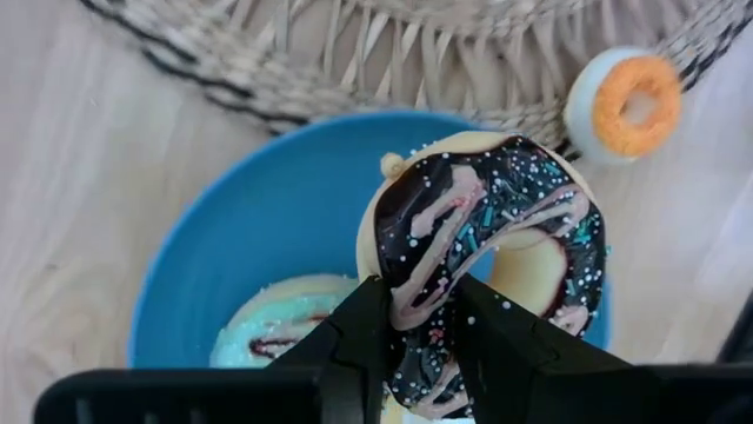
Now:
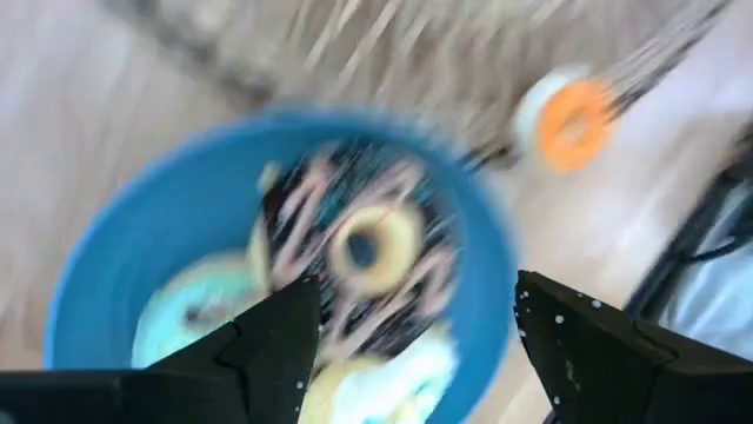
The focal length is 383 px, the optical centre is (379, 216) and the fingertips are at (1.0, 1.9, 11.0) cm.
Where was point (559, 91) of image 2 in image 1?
[615, 68]
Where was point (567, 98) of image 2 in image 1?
[626, 74]
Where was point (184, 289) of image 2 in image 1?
[246, 320]
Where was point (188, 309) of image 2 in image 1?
[251, 341]
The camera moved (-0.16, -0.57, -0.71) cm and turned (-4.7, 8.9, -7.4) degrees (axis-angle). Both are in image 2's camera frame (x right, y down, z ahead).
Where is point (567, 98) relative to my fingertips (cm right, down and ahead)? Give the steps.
Same point in image 1: (626, 74)
Lens distortion: small
Without the rotation = (626, 74) rotated by (4.7, -8.9, 7.4) degrees = (571, 79)
Disparity in y = 79 - 98 = -19 px
Pixels from centre = 79 - 216 = -137 px
Depth = (focal length * move down - pixels from centre * move ahead) / disparity = (383 * (-0.57) - (-137) * (-0.71)) / (-19) = (-218.31 - 97.27) / (-19) = -315.58 / (-19) = 16.6 cm
Right of the camera = (x - centre x) * depth / focal length = (567 - 379) * 16.6 / 383 = 8.1 cm
Down from the camera = (y - centre y) * depth / focal length = (98 - 216) * 16.6 / 383 = -5.1 cm
Offset = (right, down, depth) - fingertips = (8.1, -5.1, 16.6) - (1.0, 1.9, 11.0) = (7.1, -7.0, 5.6) cm
Would closing now pinch that exact spot? no
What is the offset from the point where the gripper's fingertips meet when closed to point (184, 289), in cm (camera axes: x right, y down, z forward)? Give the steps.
Same point in image 1: (246, 320)
Lens distortion: small, but the shift is too small to rely on once the turn is undone
Depth: about 14.0 cm
Right of the camera = (x - centre x) * depth / focal length = (184 - 379) * 14.0 / 383 = -7.1 cm
Down from the camera = (y - centre y) * depth / focal length = (289 - 216) * 14.0 / 383 = 2.7 cm
Offset = (right, down, depth) - fingertips = (-7.1, 2.7, 14.0) - (1.0, 1.9, 11.0) = (-8.1, 0.8, 3.0) cm
Would closing now pinch that exact spot? no
